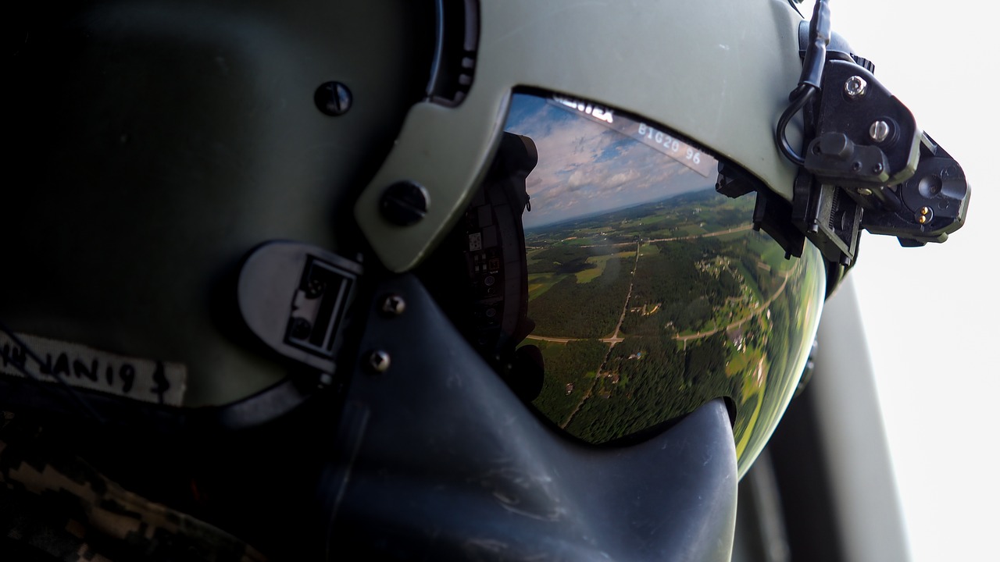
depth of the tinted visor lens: 42.9 cm
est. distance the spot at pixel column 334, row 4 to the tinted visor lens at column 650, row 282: 13.1 cm
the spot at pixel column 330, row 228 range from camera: 40.1 cm
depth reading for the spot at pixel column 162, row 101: 40.6 cm
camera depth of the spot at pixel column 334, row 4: 41.2 cm
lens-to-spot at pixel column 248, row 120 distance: 40.3 cm
